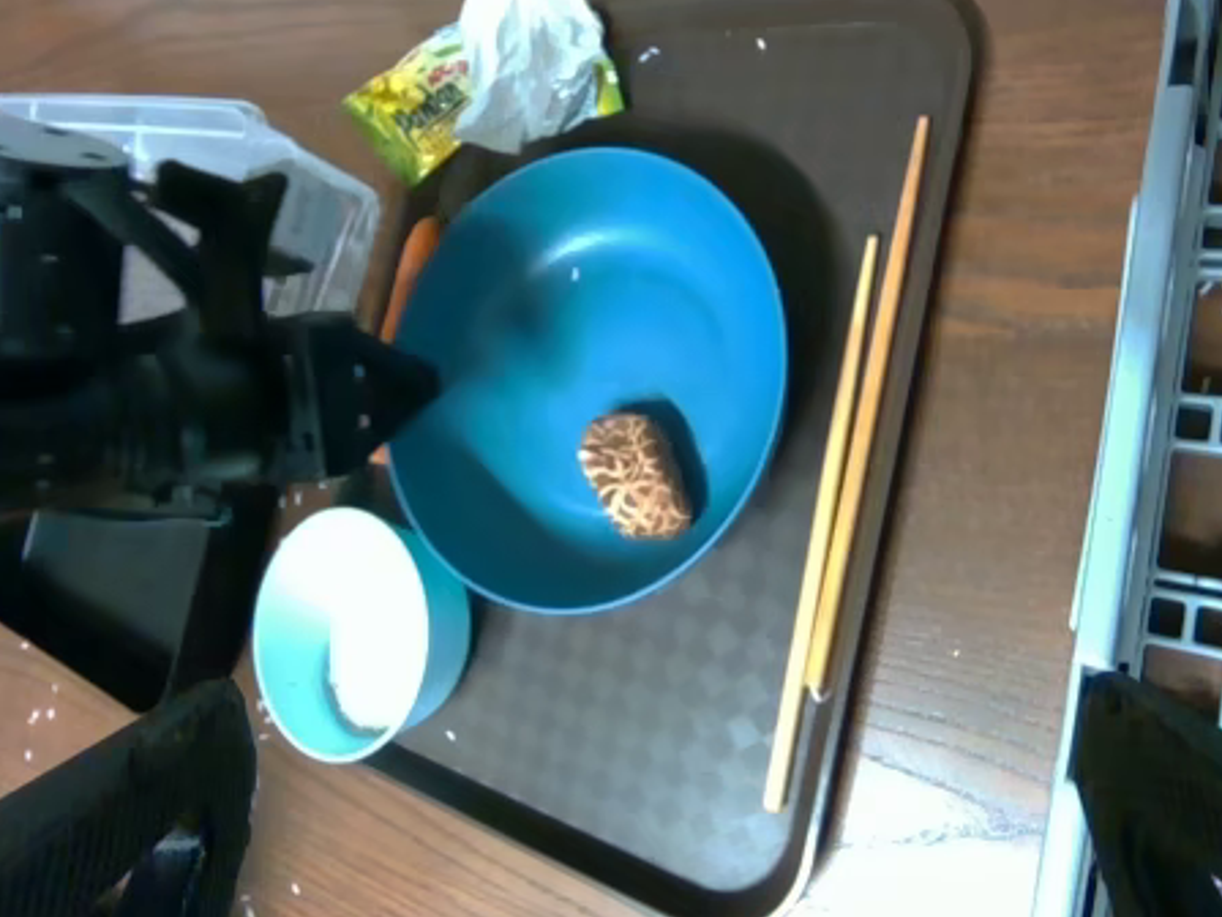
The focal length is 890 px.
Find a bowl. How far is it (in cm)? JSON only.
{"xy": [598, 298], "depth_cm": 43.3}
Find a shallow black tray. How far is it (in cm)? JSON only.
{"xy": [590, 746], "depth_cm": 40.3}
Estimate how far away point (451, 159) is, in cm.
49.7
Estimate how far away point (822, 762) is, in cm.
35.3
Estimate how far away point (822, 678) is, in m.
0.36
